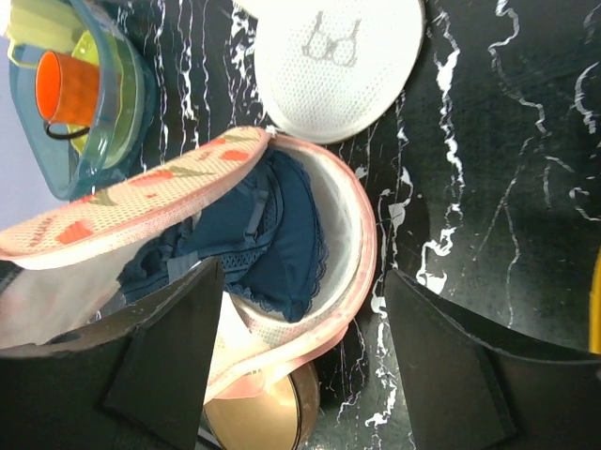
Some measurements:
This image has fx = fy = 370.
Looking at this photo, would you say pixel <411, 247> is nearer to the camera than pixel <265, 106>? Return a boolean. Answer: true
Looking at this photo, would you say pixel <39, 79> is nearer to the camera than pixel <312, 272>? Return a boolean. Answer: false
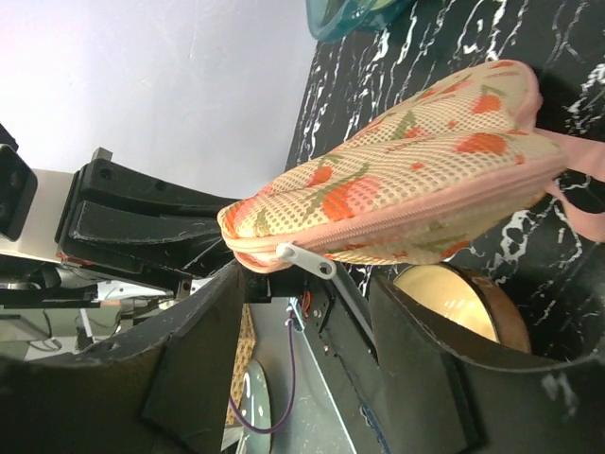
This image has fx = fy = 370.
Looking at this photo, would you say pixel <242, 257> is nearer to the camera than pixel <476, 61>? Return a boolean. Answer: true
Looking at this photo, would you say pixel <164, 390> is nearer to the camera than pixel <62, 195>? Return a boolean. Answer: true
